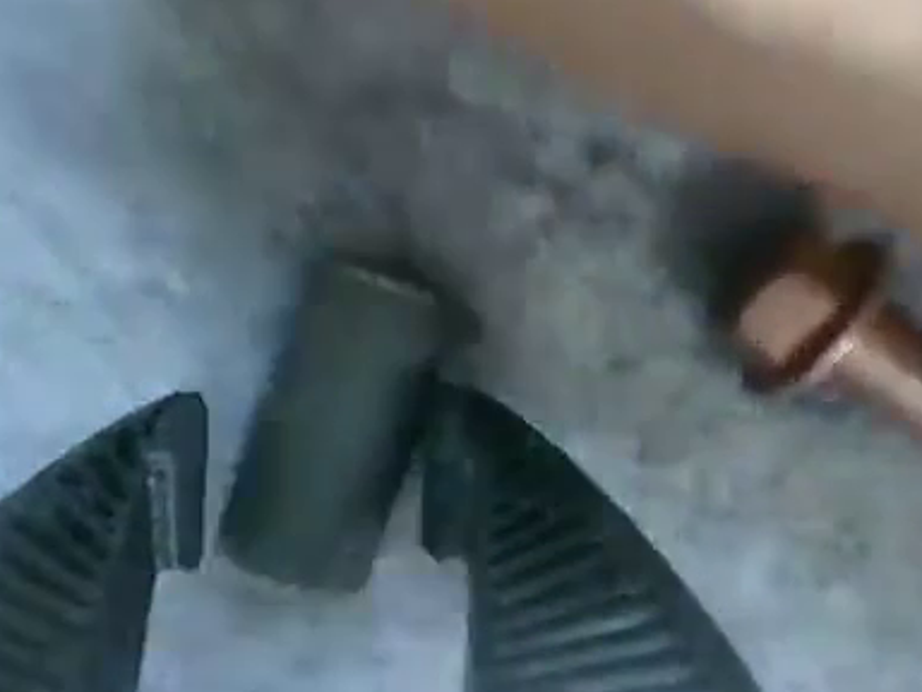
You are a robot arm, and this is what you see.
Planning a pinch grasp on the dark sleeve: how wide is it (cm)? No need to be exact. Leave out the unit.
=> 2
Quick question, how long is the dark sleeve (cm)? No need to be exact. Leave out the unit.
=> 4
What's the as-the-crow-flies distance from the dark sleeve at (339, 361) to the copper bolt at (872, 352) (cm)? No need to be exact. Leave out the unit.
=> 6
